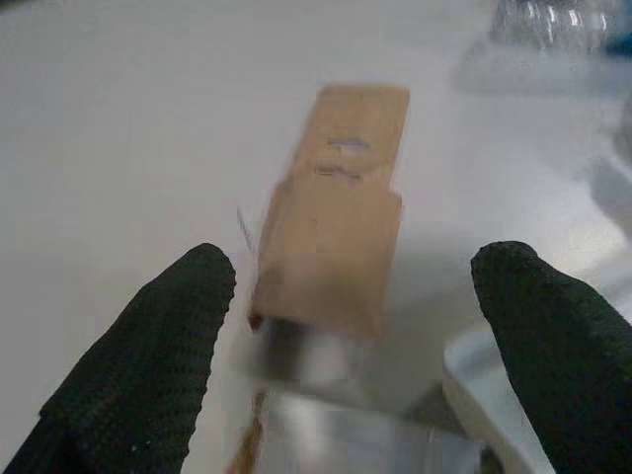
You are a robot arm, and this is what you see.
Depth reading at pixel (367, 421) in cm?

12.0 centimeters

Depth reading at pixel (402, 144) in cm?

21.3 centimeters

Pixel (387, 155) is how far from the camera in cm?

21.0 centimeters

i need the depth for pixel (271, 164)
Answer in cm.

22.0 centimeters

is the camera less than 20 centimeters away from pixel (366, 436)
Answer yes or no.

yes

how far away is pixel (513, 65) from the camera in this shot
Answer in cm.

22.3 centimeters

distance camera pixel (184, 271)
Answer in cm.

8.4 centimeters

